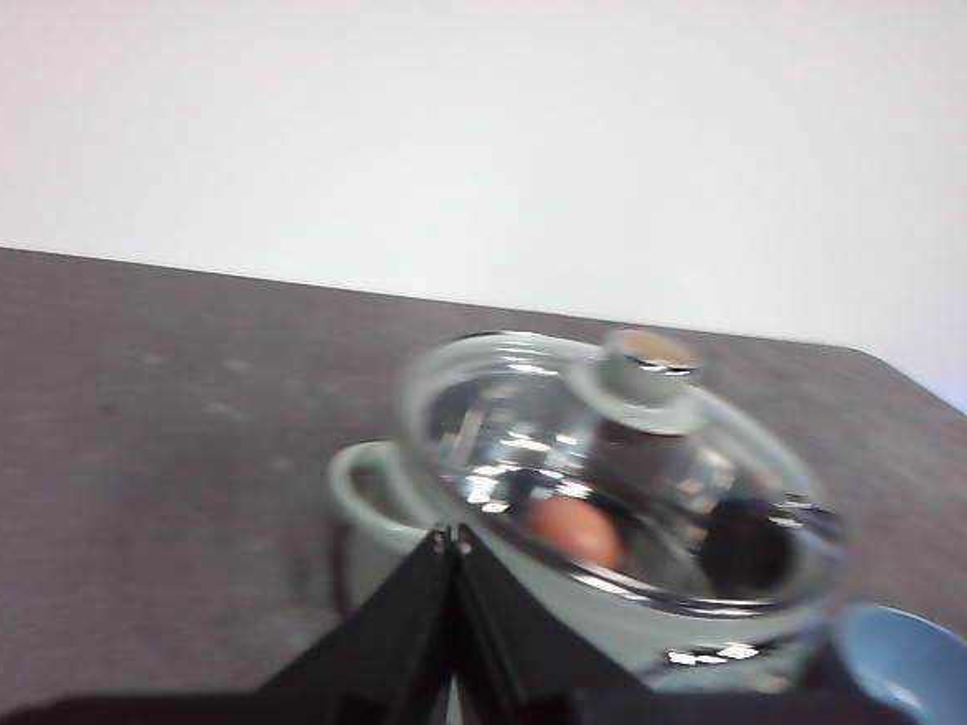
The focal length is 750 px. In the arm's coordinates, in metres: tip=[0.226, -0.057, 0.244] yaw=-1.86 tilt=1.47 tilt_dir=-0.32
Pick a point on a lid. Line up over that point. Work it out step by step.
Lid: at (679, 507)
Spot straight below the gripper: below the image
Gap right in the image ≈ 0.184 m
Gap up in the image ≈ 0.279 m
Image right, in the arm's axes = (cos(yaw), sin(yaw)) = (cos(-1.86), sin(-1.86)) = (-0.285, -0.958)
Image up, in the arm's axes = (-sin(yaw), cos(yaw)) = (0.958, -0.285)
Move = gap right * image right + gap up * image up = 0.184 * (-0.285, -0.958) + 0.279 * (0.958, -0.285) = (0.215, -0.256) m
New position = tip + move = (0.226, -0.057) + (0.215, -0.256) = (0.441, -0.313) m
Length of the move = sqrt(0.215^2 + (-0.256)^2) = 0.334 m
Already lined up (within 0.02 m)? 0.334 >= 0.02, so no
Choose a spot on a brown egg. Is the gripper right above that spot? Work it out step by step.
Brown egg: at (573, 524)
Spot straight below the gripper: below the image
Gap right in the image ≈ 0.106 m
Gap up in the image ≈ 0.230 m
Image right, in the arm's axes = (cos(yaw), sin(yaw)) = (cos(-1.86), sin(-1.86)) = (-0.285, -0.958)
Image up, in the arm's axes = (-sin(yaw), cos(yaw)) = (0.958, -0.285)
Move = gap right * image right + gap up * image up = 0.106 * (-0.285, -0.958) + 0.230 * (0.958, -0.285) = (0.190, -0.167) m
New position = tip + move = (0.226, -0.057) + (0.190, -0.167) = (0.416, -0.224) m
Length of the move = sqrt(0.190^2 + (-0.167)^2) = 0.253 m
Lined up (within 0.02 m)? 0.253 >= 0.02, so no
